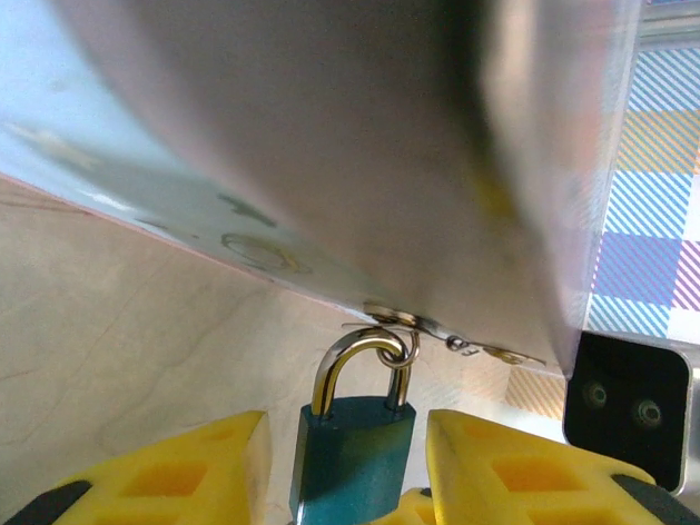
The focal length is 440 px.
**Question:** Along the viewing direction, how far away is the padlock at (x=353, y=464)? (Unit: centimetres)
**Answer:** approx. 8.7 cm

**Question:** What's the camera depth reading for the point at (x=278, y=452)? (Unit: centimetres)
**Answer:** approx. 13.4 cm

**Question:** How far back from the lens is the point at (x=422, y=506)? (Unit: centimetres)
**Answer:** approx. 12.0 cm

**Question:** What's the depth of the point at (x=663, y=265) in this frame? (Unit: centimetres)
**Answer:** approx. 56.2 cm

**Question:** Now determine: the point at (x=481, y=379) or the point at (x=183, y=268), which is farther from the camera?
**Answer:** the point at (x=481, y=379)

